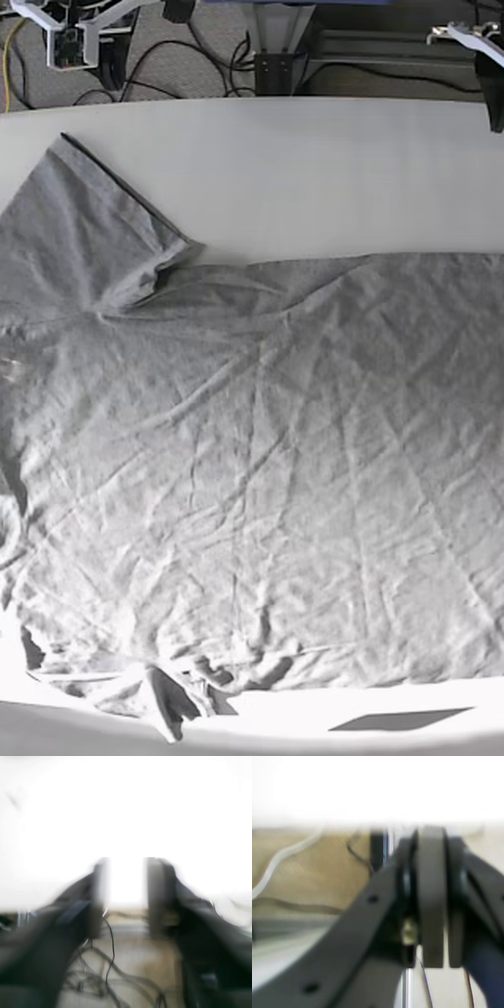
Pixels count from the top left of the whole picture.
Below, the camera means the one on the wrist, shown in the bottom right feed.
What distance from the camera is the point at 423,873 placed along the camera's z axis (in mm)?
95

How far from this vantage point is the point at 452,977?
873mm

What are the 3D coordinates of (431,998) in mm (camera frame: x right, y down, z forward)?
(144, 305, 882)

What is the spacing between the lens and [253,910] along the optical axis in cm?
99.6

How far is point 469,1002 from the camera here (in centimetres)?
86.0

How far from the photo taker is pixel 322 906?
0.958 meters

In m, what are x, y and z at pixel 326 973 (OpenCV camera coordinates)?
(-0.009, 0.017, 0.066)

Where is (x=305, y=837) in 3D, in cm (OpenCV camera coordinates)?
(-19.5, -12.7, 98.0)

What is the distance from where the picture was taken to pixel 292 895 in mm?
977

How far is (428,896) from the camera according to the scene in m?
0.093

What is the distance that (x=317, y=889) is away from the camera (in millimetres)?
964

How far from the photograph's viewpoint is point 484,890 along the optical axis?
83mm
